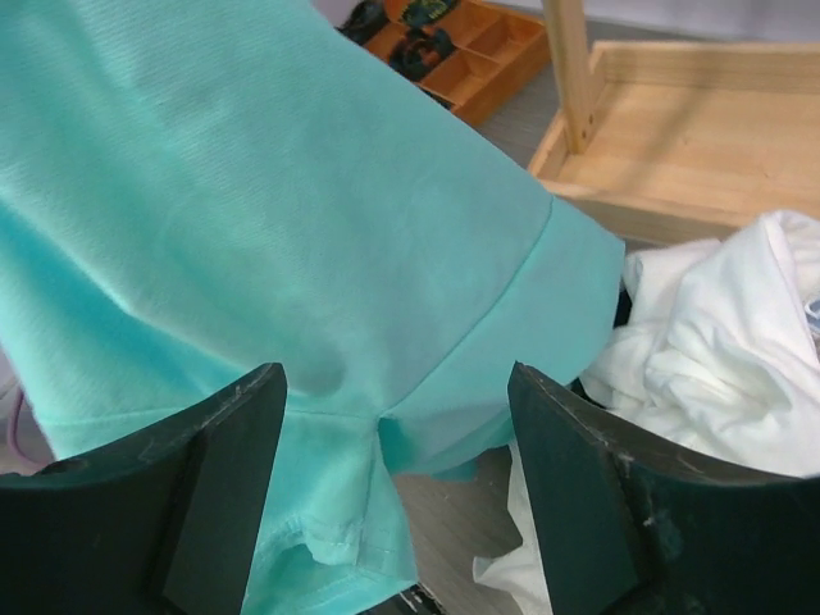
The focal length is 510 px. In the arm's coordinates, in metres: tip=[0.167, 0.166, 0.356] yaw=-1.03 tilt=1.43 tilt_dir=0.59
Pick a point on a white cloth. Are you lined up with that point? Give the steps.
White cloth: at (713, 365)
Going straight down, the gripper lands at: (539, 534)
Error right in the image ≈ 0.118 m
Error up in the image ≈ 0.047 m
Image right, in the arm's axes = (cos(yaw), sin(yaw)) = (cos(-1.03), sin(-1.03)) = (0.515, -0.857)
Image up, in the arm's axes = (-sin(yaw), cos(yaw)) = (0.857, 0.515)
Move = error right * image right + error up * image up = 0.118 * (0.515, -0.857) + 0.047 * (0.857, 0.515) = (0.101, -0.077) m
New position = tip + move = (0.167, 0.166) + (0.101, -0.077) = (0.268, 0.089) m
Length of the move = sqrt(0.101^2 + (-0.077)^2) = 0.127 m
Lined up (within 0.02 m)? 0.127 >= 0.02, so no
